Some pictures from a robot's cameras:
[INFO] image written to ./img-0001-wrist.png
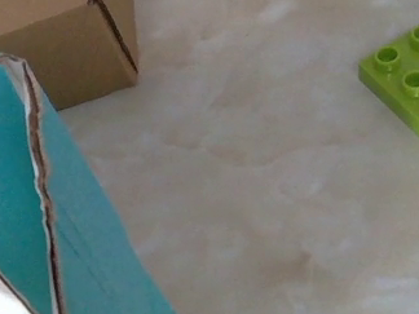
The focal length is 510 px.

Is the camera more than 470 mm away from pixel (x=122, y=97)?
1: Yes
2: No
2
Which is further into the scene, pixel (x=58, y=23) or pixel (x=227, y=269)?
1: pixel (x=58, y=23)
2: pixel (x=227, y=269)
1
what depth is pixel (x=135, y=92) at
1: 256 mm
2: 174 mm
1
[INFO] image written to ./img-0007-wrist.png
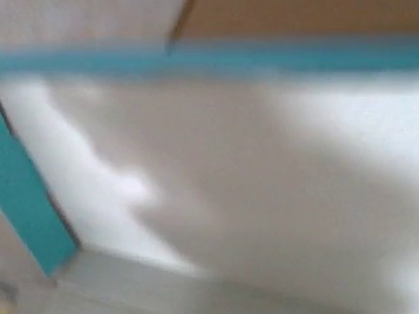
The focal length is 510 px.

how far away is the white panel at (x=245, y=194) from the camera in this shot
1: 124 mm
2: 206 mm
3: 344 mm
2
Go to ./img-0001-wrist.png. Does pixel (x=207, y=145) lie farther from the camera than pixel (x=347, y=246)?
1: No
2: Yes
2
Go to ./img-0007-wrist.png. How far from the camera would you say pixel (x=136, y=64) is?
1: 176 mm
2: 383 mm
1
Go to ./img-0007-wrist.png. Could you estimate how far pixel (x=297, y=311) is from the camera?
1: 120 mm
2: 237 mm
2
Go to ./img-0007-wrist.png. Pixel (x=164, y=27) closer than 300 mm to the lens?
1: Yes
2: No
2
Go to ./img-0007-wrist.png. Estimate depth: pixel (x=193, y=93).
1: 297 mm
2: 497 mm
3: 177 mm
3
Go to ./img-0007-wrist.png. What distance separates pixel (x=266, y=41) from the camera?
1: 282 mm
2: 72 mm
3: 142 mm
1
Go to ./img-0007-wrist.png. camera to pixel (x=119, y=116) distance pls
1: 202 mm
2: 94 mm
1
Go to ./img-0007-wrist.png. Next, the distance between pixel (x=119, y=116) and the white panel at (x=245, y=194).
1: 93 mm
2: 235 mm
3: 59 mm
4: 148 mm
3
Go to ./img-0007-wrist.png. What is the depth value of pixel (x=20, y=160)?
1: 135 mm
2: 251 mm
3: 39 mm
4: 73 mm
2
